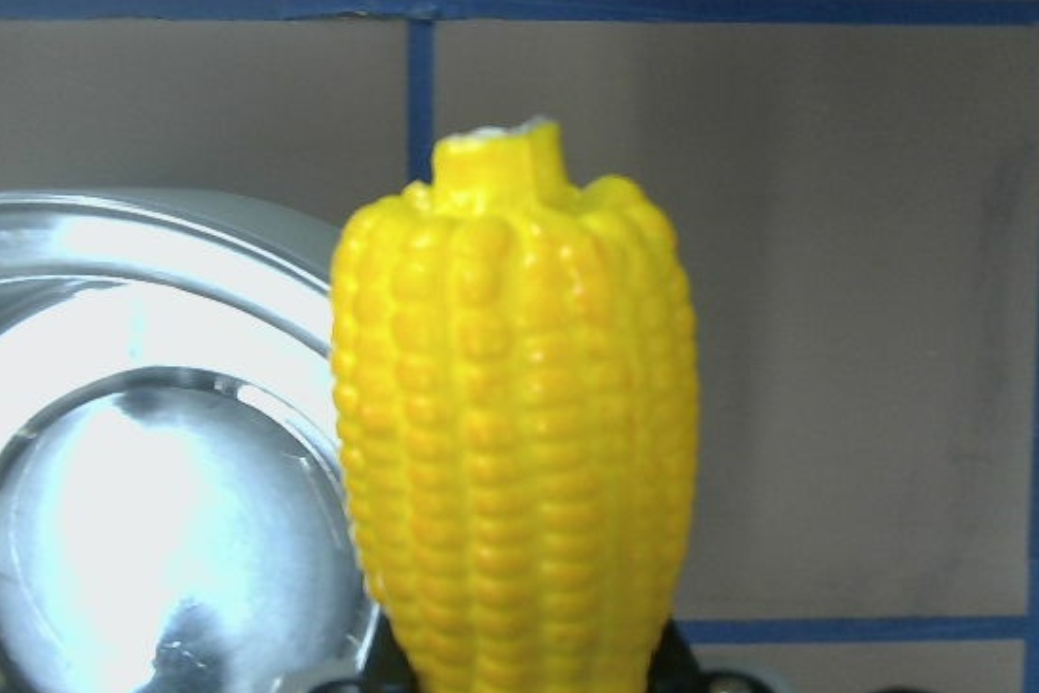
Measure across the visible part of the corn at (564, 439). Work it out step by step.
Physical size ~ 4.7 cm
Edge pixels: (342, 439), (696, 439)
Apparent size = 696 - 342 = 354 px
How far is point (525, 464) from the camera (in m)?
0.107
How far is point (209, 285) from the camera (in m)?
0.196
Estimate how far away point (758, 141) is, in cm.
33.1
